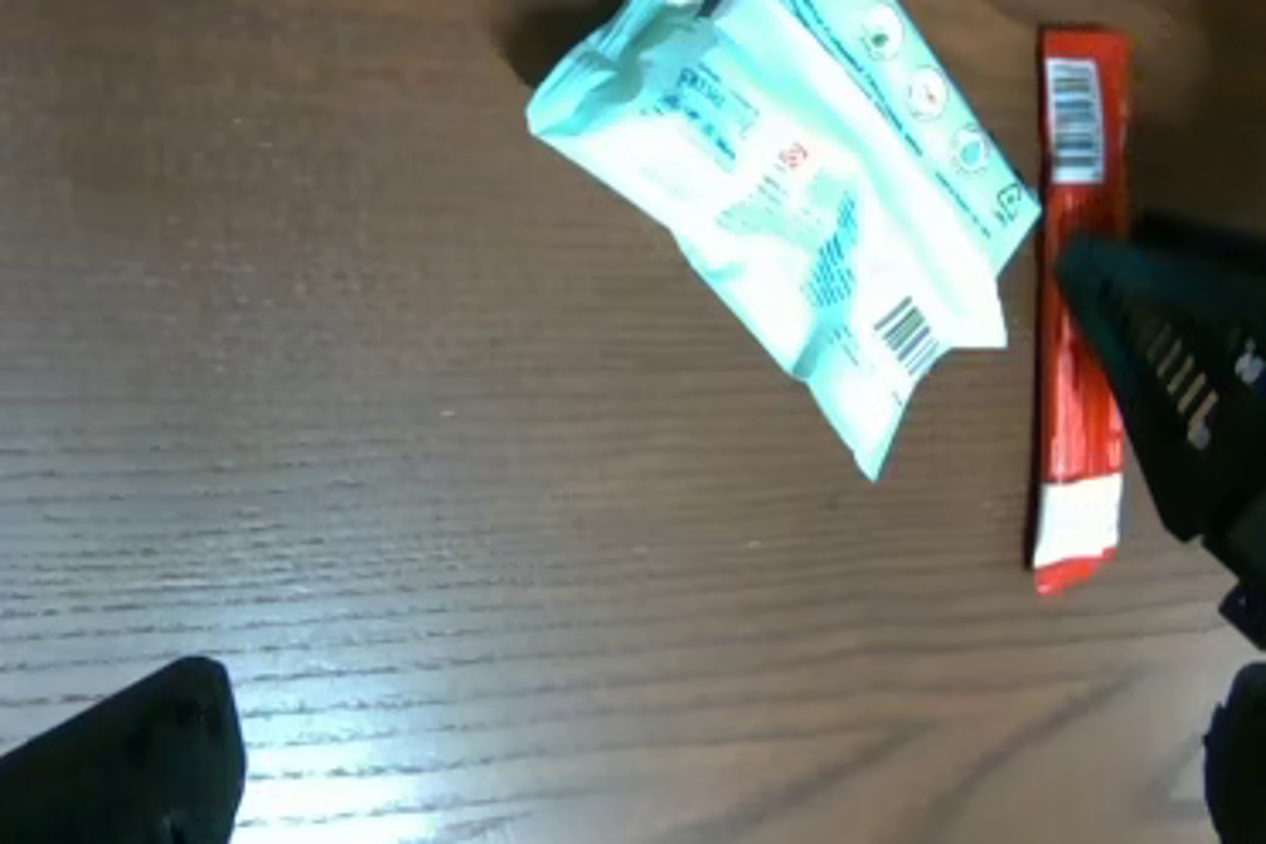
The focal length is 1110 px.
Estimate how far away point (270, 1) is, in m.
0.21
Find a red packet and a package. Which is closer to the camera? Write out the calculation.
Red packet: at (1083, 52), depth ≈ 29.8 cm
Package: at (757, 107), depth ≈ 22.9 cm
Compare the depths: 22.9 < 29.8
Closer to the camera: package
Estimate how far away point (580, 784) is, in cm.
26.8
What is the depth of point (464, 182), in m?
0.23
